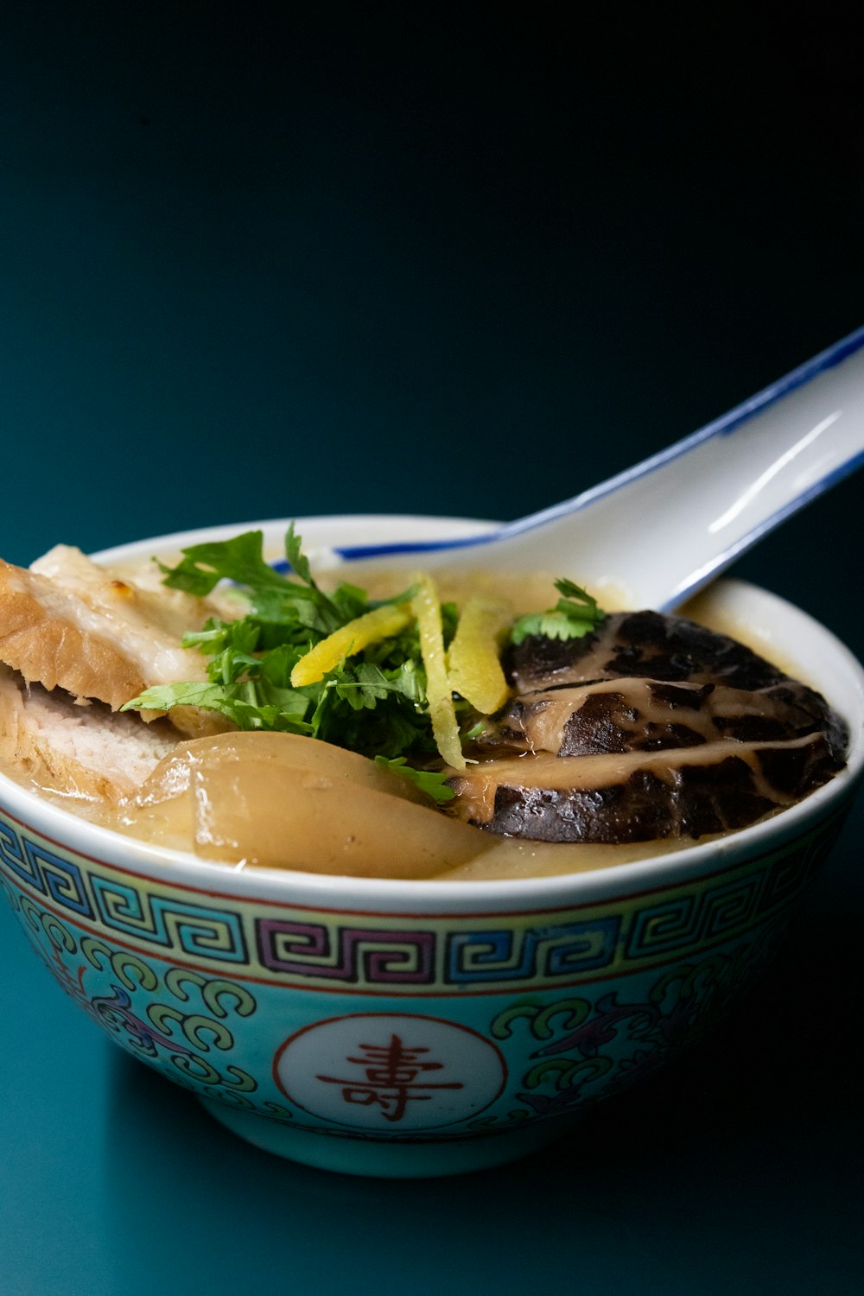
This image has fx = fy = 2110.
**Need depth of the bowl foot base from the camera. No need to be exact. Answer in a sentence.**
Looking through the camera, the bowl foot base is about 11in away.

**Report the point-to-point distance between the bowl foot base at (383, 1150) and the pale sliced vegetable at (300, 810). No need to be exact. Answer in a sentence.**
The Euclidean distance from the bowl foot base at (383, 1150) to the pale sliced vegetable at (300, 810) measures 2in.

